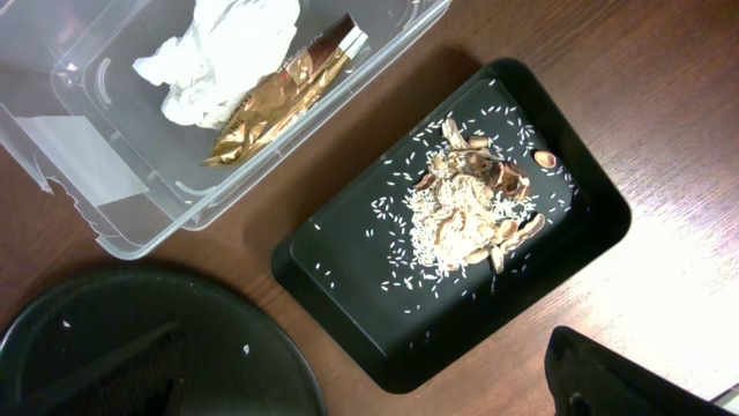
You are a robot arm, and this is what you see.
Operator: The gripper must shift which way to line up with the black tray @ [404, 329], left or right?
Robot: Right.
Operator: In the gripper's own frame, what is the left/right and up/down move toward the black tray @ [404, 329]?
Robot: 3.8 centimetres to the right, then 20.2 centimetres down.
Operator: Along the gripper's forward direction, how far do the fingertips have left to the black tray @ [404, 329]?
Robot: 22.4 centimetres.
